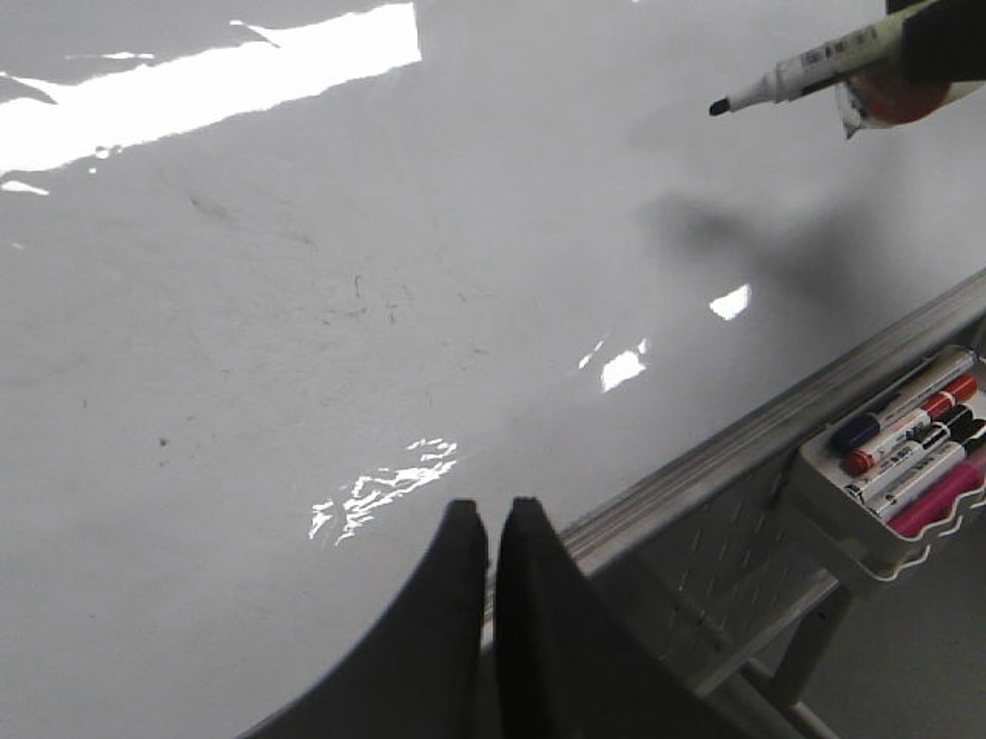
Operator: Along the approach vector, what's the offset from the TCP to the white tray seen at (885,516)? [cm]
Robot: approximately 29.9 cm
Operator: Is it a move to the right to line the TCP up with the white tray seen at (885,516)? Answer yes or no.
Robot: yes
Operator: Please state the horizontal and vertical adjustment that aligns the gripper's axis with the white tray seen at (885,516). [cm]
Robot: right: 24.3 cm, then down: 19.3 cm
